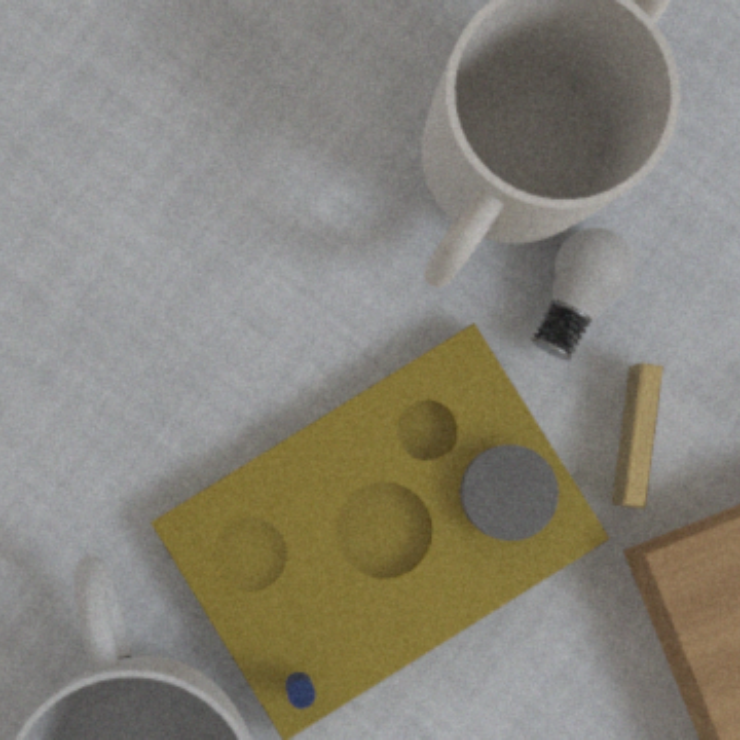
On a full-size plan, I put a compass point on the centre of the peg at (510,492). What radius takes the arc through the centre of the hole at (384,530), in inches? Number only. 2
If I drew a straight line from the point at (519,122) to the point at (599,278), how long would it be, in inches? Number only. 3
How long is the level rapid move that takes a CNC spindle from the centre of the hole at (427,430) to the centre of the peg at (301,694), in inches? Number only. 4
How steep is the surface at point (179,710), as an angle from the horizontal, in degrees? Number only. 0
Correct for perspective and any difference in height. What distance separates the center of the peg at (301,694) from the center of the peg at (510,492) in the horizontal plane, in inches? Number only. 4
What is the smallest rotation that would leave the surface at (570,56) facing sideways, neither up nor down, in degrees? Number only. 2
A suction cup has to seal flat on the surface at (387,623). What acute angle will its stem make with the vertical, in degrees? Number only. 0
